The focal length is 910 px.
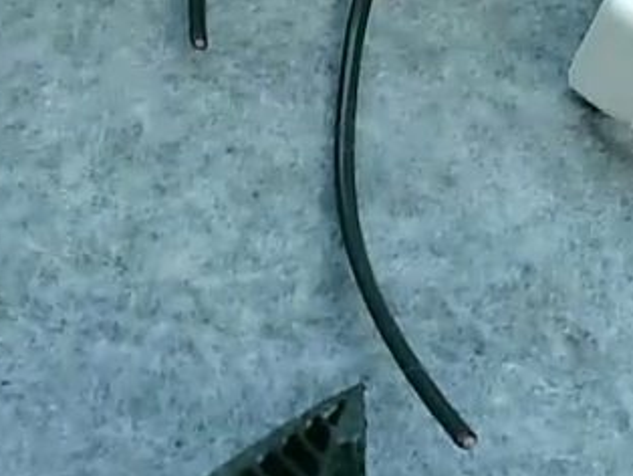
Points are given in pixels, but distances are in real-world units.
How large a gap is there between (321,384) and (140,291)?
0.125 ft

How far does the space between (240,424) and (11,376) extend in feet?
0.134

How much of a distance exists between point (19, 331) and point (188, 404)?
1.31 inches

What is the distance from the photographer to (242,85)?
195mm

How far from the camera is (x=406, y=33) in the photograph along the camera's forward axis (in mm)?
203

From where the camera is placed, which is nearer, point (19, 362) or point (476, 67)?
point (19, 362)

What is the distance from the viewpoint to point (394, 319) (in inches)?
6.76

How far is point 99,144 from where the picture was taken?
0.615ft

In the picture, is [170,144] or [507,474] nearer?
[507,474]

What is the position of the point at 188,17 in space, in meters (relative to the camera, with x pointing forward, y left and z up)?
(0.200, 0.027, 0.046)

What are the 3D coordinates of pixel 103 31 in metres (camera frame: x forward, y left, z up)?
(0.200, 0.044, 0.043)

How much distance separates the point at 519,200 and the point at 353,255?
0.039m

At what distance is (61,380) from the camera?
0.544ft

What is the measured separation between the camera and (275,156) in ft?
0.615

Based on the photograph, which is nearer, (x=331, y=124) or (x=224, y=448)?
(x=224, y=448)

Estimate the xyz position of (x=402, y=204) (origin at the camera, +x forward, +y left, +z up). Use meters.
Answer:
(0.183, -0.017, 0.007)

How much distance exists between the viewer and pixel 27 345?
0.169m

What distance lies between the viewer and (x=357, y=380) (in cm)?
16.6

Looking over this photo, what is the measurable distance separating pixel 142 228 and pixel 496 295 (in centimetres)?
6.9

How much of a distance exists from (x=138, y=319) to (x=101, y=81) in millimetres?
53

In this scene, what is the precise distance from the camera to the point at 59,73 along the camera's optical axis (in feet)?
0.641
